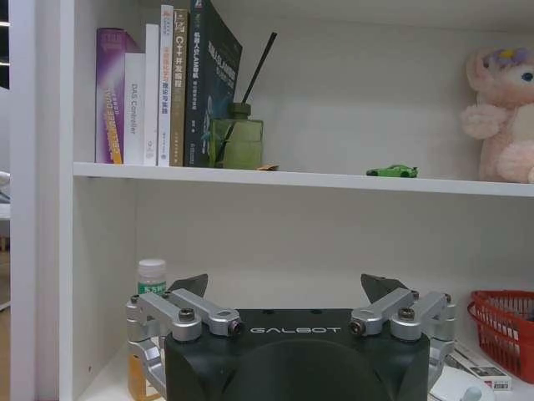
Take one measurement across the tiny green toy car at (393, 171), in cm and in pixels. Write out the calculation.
True size ~ 8.0 cm
Edges: (367, 171), (417, 171)
Size in the image = 417 - 367 = 50 px
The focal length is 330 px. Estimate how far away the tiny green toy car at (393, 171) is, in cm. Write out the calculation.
Distance = focal length * true size / size in the image = 330 * 8.0 / 50 = 52.8 cm
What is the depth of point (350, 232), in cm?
70.6
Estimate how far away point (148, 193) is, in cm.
68.3
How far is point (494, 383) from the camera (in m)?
0.54
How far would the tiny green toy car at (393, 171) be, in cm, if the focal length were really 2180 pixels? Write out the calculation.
Distance = focal length * true size / size in the image = 2180 * 8.0 / 50 = 348.8 cm
